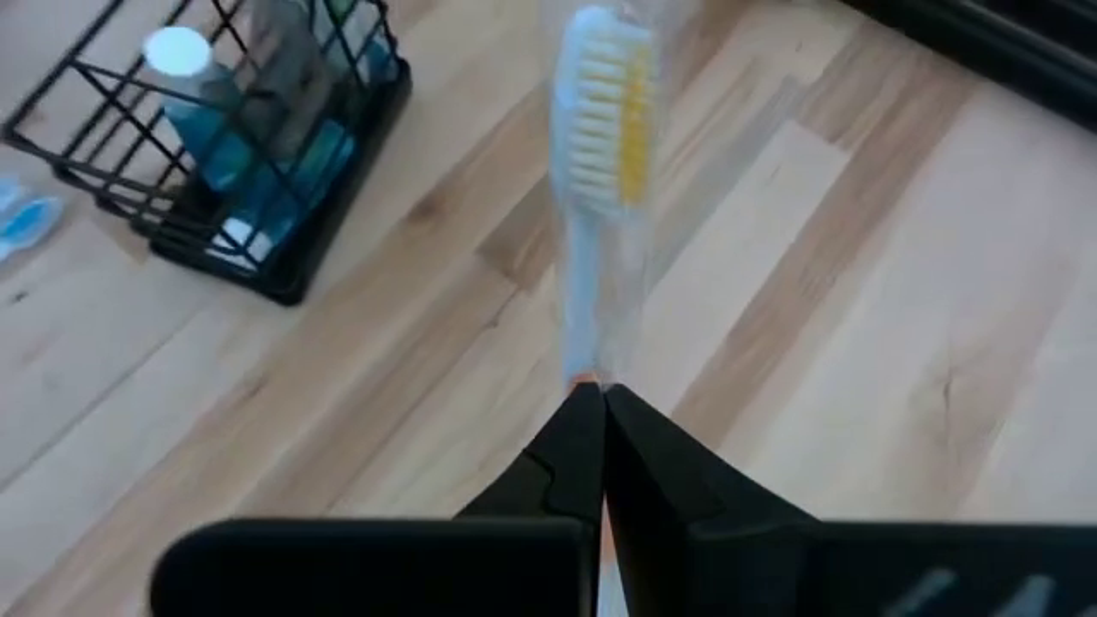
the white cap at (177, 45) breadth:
1 inch
